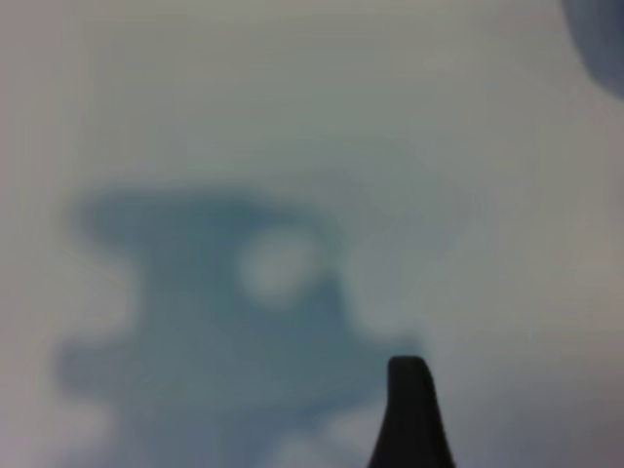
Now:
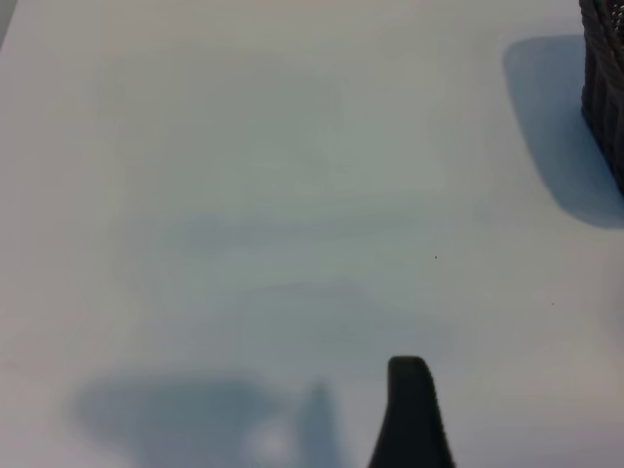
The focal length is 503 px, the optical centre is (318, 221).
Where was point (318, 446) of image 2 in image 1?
[313, 361]
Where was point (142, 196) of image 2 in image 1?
[101, 74]
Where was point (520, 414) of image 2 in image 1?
[527, 329]
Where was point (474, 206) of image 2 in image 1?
[499, 88]
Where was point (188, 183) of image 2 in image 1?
[155, 57]
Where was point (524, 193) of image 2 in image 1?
[560, 71]
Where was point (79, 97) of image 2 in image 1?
out of view
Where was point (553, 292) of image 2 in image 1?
[579, 195]
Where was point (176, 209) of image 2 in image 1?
[144, 91]
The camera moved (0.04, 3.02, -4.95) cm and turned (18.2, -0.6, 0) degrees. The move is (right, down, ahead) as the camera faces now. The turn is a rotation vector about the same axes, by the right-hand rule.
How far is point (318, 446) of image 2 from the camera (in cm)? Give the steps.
Match in image 1: (313, 361)
Lens distortion: small
Corrected for the turn = (313, 361) rotated by (-18.2, 0.6, 0) degrees = (318, 557)
Disparity in y = 557 - 446 = 111 px
Pixels from centre = 557 - 221 = 336 px
Depth = (focal length × move down - pixels from centre × move ahead) / disparity = (503 × 3.02 - 336 × (-4.95)) / 111 = (1519.06 - (-1663.2)) / 111 = 3182.26 / 111 = 28.7 cm
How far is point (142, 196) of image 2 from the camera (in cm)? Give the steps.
Match in image 1: (101, 74)
Lens distortion: small
Corrected for the turn = (101, 74) rotated by (-18.2, 0.6, 0) degrees = (116, 238)
Disparity in y = 238 - 196 = 42 px
Pixels from centre = 238 - 221 = 17 px
Depth = (focal length × move down - pixels from centre × move ahead) / disparity = (503 × 3.02 - 17 × (-4.95)) / 42 = (1519.06 - (-84.15)) / 42 = 1603.21 / 42 = 38.2 cm
